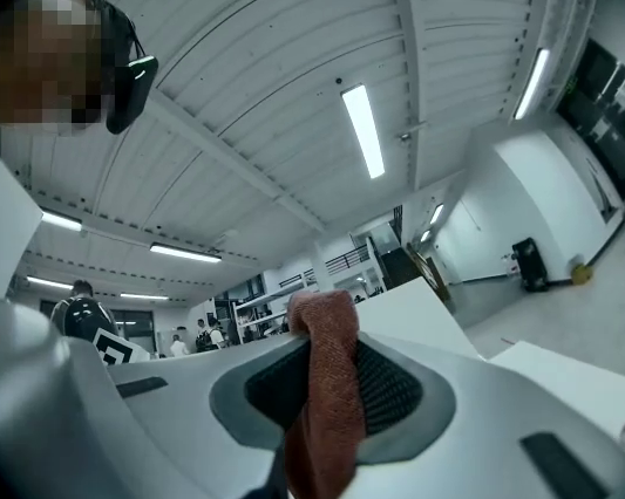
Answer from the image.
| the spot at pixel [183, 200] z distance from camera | 205.5 cm |
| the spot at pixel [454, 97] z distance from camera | 138.2 cm |
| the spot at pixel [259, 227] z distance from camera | 315.8 cm |
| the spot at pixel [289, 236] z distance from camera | 374.0 cm |
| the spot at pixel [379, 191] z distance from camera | 307.3 cm |
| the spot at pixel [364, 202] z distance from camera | 329.9 cm |
